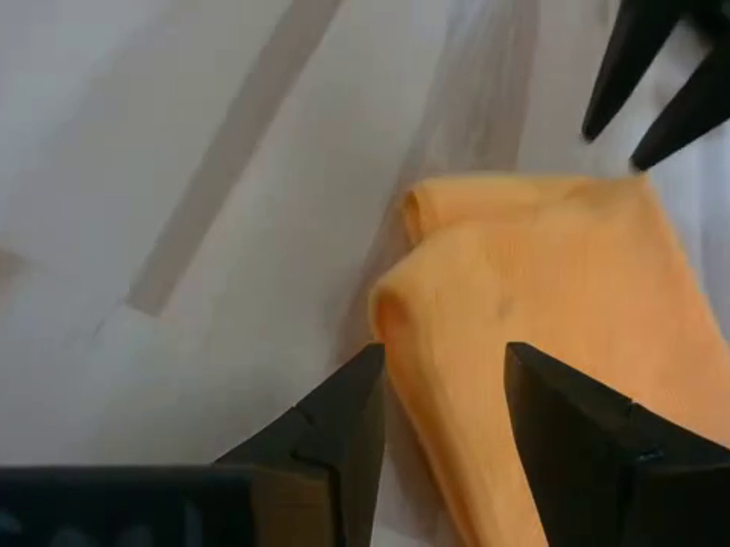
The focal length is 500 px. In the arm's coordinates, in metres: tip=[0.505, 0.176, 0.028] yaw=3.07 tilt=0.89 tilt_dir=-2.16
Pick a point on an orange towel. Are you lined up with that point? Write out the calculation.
Orange towel: at (543, 265)
Spot straight below the gripper: (367, 383)
Error right in the image ≈ 0.066 m
Error up in the image ≈ 0.048 m
Image right, in the arm's axes = (cos(yaw), sin(yaw)) = (cos(3.07), sin(3.07)) = (-0.997, 0.072)
Image up, in the arm's axes = (-sin(yaw), cos(yaw)) = (-0.072, -0.997)
Move = error right · image right + error up · image up = 0.066 · (-0.997, 0.072) + 0.048 · (-0.072, -0.997) = (-0.069, -0.043) m
New position = tip + move = (0.505, 0.176) + (-0.069, -0.043) = (0.436, 0.133) m
Length of the move = √((-0.069)² + (-0.043)²) = 0.081 m
Lined up (within 0.02 m)? 0.081 ≥ 0.02, so no
